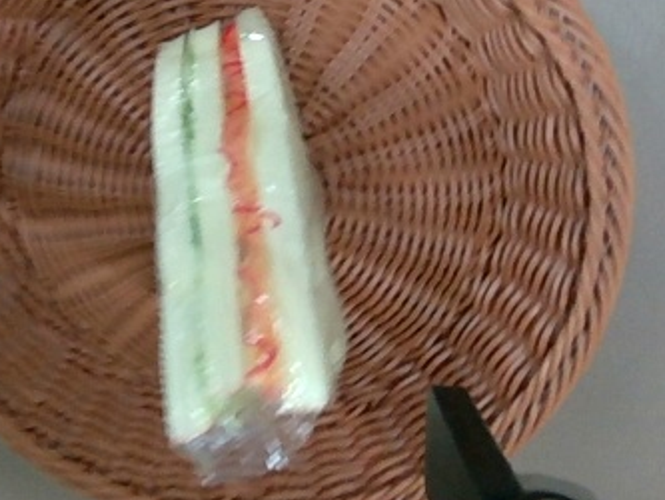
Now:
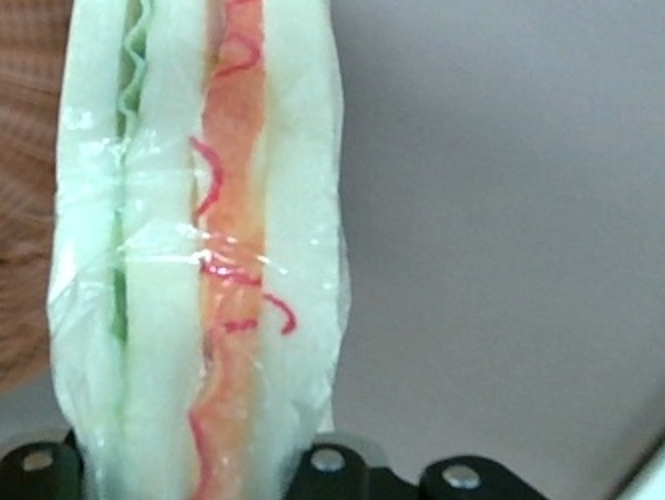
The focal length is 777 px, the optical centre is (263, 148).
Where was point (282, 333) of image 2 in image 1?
moved
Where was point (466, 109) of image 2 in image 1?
out of view
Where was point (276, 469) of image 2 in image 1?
moved
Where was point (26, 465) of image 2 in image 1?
on the gripper
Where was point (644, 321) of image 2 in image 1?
out of view
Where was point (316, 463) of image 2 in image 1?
on the gripper
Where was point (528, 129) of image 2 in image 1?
out of view
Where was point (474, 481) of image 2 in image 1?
on the gripper
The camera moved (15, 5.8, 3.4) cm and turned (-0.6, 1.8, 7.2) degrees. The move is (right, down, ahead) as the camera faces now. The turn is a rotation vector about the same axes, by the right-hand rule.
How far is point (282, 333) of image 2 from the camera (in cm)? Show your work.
Same point in image 1: it moved, so can't triangulate
Depth ~ 11.6 cm
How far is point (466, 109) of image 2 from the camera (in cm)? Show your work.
Same point in image 1: out of view, so can't triangulate
Depth ~ 31.5 cm
